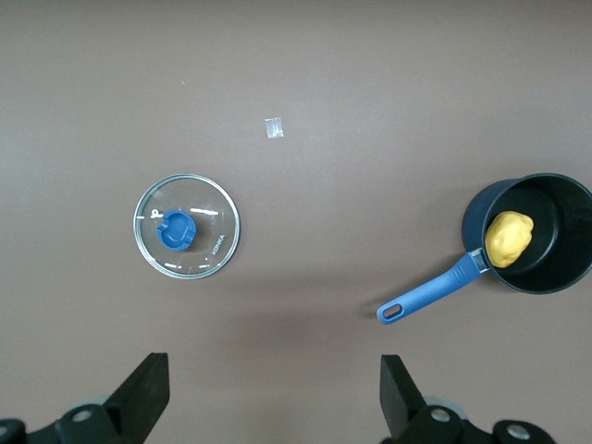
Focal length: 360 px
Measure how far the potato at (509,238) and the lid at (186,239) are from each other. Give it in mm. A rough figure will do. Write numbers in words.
four hundred eighty-two millimetres
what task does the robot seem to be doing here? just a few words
some kind of cooking or cookware task
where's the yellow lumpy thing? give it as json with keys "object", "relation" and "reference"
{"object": "yellow lumpy thing", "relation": "in", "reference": "pot"}
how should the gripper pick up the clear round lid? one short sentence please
grab it by the blue knob in the middle and lift it straight up.
